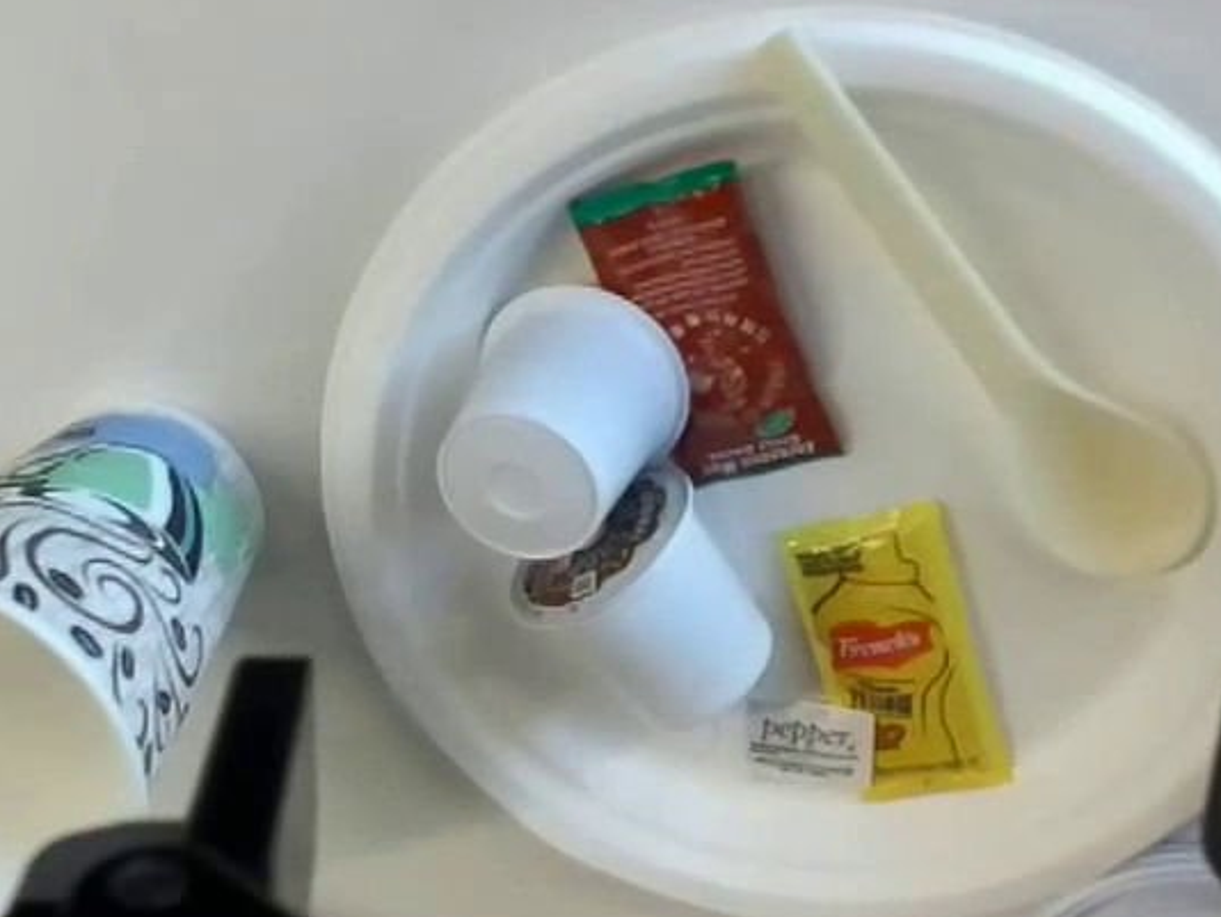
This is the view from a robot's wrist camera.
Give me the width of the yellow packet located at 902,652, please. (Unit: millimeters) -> 37 mm
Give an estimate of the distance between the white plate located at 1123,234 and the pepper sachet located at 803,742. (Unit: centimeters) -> 15 cm
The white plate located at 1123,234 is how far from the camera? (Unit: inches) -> 13 in
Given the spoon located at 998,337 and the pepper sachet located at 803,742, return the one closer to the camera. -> The spoon
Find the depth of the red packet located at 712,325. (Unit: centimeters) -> 37 cm
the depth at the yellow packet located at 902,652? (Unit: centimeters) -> 40 cm
